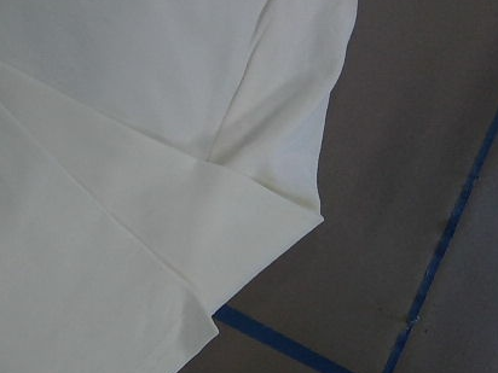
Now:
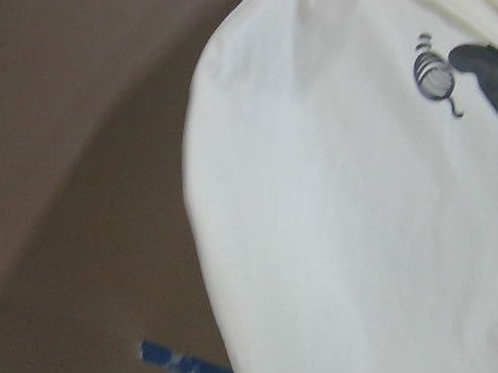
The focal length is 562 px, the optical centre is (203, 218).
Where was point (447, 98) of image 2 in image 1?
out of view
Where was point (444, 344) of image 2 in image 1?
out of view
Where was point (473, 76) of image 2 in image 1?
out of view
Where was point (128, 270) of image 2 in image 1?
out of view
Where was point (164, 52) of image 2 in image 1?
out of view
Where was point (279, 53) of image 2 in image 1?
out of view
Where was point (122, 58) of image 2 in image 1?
out of view
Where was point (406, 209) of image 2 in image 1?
out of view
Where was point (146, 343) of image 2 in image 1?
out of view
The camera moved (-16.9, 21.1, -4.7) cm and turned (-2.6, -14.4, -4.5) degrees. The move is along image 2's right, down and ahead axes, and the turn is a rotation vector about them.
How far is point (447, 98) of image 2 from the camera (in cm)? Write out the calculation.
Same point in image 1: out of view, so can't triangulate
Depth by eye: about 32.9 cm
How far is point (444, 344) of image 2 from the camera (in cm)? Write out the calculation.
Same point in image 1: out of view, so can't triangulate
Depth by eye: about 32.9 cm
